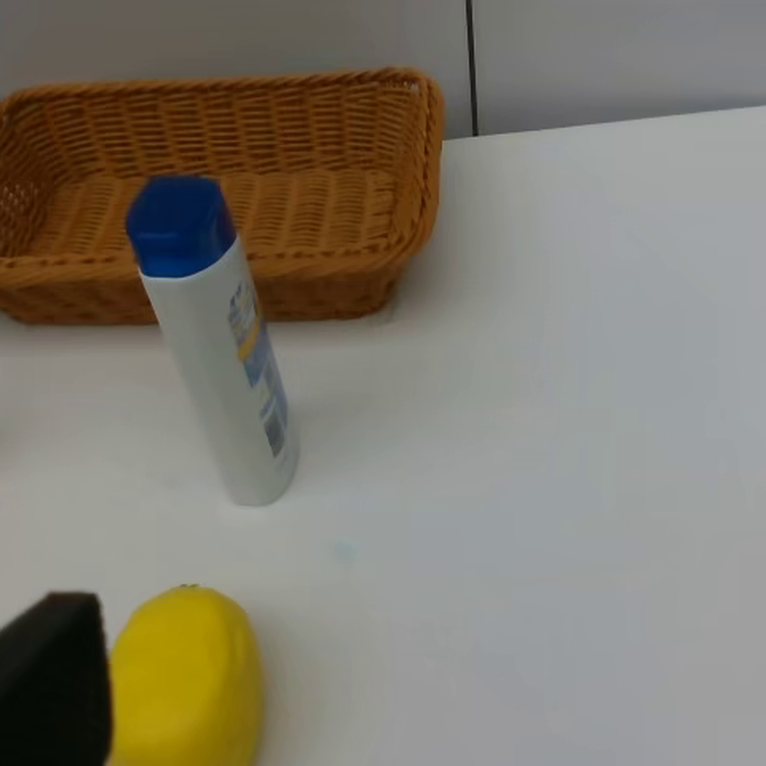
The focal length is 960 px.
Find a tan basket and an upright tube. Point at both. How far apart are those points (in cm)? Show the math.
Tan basket: at (347, 270), depth: about 49.6 cm
Upright tube: at (219, 359), depth: about 39.6 cm
Gap in the image plane: about 6.8 cm
Depth gap = 49.6 - 39.6 = 10.0 cm
Straight-line distance = sqrt(gap in the image plane^2 + depth gap^2) = sqrt(6.8^2 + 10.0^2) = 12.1 cm
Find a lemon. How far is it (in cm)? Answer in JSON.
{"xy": [184, 677], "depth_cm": 35.7}
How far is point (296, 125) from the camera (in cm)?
64.0
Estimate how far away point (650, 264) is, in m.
0.56
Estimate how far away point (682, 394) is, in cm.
49.2
